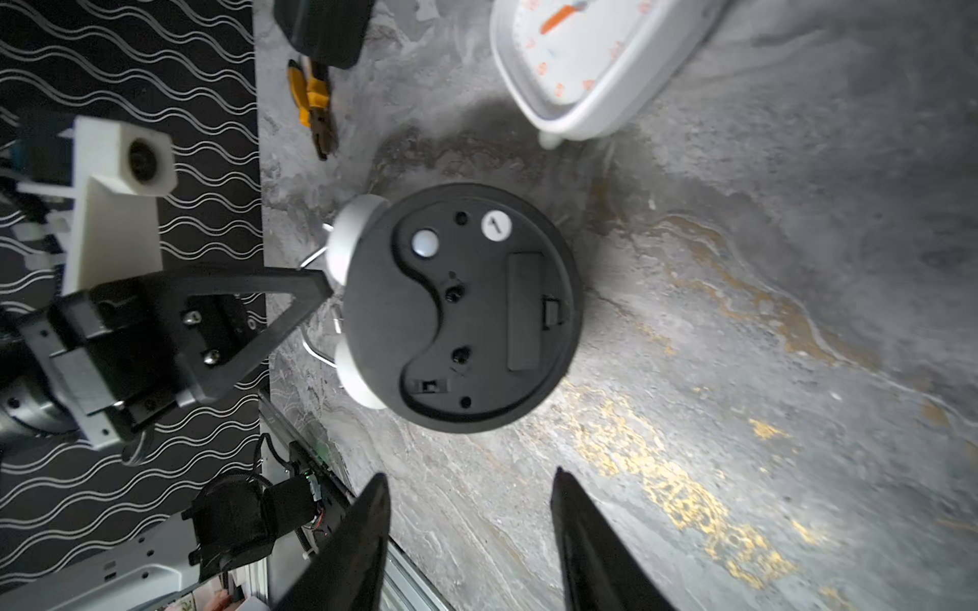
- In image space from the wrist cam, does the gripper go up or down toward the battery cover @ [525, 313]?
- Up.
- How far ahead of your fingertips is the battery cover, counting only the way the gripper faces, in centimetres? A rough figure will do.
- 7 cm.
- How far does the battery cover sit to either side of the jaws, in centimetres? A rough figure will do.
- 2 cm right.
